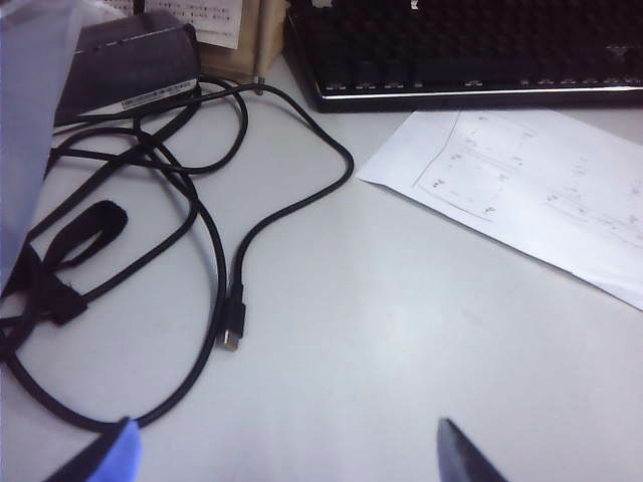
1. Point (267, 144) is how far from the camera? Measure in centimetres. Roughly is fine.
31
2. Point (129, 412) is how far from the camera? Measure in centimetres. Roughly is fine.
18
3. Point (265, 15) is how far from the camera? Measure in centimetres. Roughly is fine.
34
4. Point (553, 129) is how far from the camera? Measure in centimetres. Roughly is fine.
39
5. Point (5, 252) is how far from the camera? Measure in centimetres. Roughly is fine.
20
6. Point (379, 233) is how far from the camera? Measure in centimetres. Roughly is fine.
27
